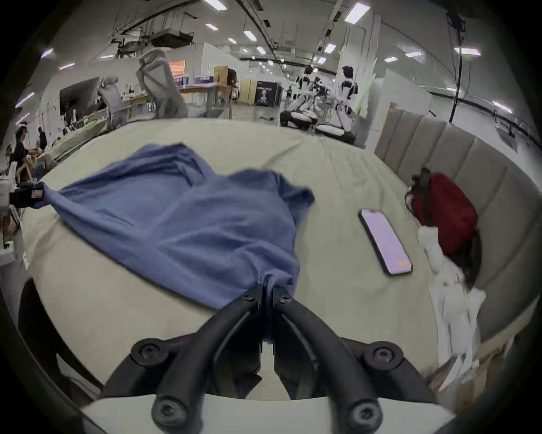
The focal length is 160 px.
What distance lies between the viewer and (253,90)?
5.707 metres

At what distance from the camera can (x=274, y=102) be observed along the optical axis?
233.80 inches

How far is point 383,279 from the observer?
0.199 metres

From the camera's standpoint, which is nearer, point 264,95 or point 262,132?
point 262,132

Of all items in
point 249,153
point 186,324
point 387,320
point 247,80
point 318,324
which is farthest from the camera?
point 247,80

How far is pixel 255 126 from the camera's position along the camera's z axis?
2.529 feet

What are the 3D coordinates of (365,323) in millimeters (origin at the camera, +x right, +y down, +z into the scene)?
(117, 131, 148)

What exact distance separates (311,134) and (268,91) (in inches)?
276.41

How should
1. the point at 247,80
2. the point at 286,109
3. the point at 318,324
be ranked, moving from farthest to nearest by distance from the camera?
the point at 247,80 → the point at 286,109 → the point at 318,324

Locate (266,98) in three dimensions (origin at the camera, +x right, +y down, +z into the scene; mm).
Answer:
(-218, -5263, 5877)

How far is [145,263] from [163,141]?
0.568 metres

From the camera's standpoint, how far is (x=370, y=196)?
0.382m

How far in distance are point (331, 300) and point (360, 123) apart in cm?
365.0

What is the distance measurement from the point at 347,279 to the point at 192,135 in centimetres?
70.2

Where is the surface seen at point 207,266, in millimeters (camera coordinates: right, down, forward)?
(-63, 48, 145)

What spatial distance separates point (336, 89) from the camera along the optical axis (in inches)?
74.31

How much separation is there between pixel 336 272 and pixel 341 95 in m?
2.818

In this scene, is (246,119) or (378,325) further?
(246,119)

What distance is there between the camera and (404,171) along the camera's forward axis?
0.550 metres

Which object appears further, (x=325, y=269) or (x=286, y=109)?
(x=286, y=109)

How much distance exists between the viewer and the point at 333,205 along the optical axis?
1.048ft

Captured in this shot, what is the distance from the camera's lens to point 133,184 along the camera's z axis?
0.255m

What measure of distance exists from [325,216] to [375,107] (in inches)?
121.13
